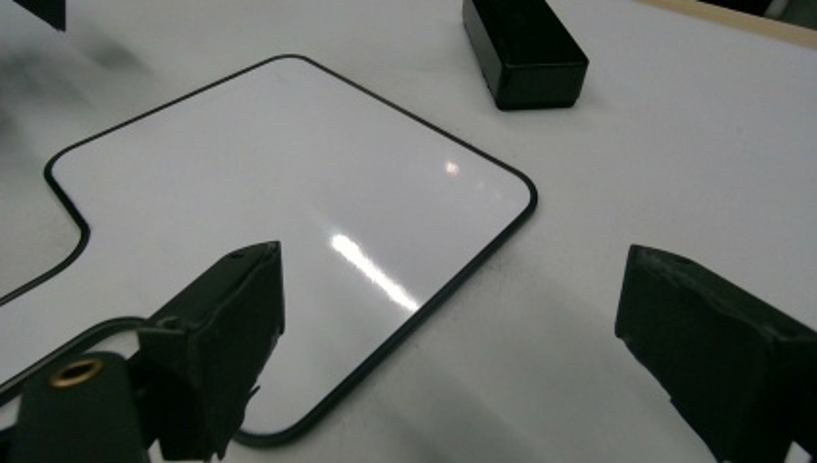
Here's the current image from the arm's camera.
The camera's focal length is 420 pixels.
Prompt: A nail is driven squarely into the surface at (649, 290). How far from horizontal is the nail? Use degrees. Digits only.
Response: 3

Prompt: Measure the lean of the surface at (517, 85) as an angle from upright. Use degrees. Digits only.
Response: 5

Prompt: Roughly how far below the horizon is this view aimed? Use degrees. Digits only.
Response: 50

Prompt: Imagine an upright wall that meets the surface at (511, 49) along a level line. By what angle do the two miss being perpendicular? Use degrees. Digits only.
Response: 3

